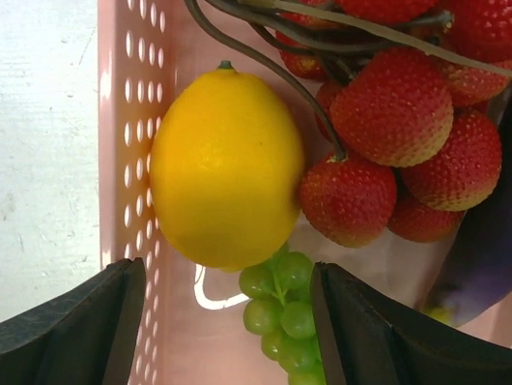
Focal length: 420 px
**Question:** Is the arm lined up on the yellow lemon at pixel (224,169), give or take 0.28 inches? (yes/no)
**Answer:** No.

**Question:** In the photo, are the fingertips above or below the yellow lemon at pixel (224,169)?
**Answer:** Below.

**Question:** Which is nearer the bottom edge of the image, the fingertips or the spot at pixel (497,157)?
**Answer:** The fingertips.

